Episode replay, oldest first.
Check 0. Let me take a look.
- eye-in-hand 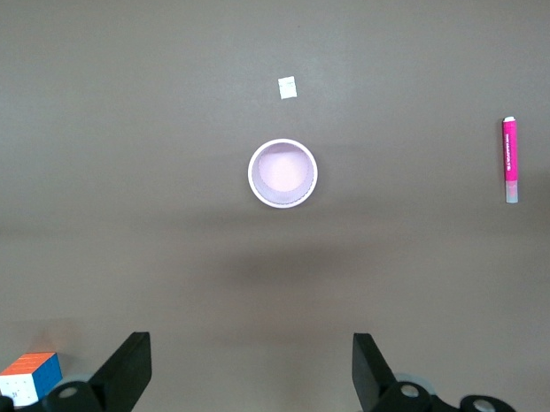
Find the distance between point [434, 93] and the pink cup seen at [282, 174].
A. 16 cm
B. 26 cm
B
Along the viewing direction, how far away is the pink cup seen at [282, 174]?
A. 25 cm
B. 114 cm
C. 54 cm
C
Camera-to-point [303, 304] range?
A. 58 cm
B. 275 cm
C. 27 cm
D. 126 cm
A
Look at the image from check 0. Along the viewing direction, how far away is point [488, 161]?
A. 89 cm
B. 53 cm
B
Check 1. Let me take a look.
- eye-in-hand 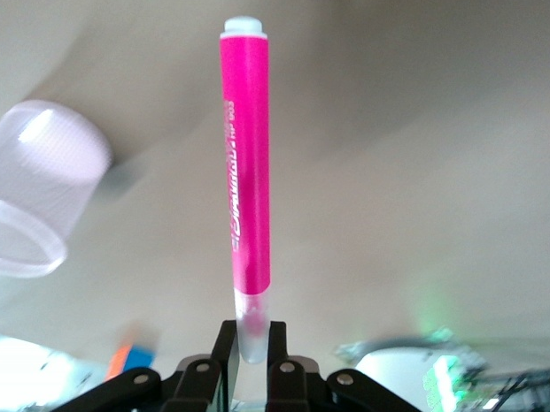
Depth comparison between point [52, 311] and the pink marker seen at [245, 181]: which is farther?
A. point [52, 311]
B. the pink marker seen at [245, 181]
A
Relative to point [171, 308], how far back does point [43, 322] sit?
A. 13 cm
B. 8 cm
B
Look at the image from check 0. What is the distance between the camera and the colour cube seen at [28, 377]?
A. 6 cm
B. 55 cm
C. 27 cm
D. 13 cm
B
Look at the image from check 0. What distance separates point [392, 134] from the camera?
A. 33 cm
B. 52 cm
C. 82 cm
B
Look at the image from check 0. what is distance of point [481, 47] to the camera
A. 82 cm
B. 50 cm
B
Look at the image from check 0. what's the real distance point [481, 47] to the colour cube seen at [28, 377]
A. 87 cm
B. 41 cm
A
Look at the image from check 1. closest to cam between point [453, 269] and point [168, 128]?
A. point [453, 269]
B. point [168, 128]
B
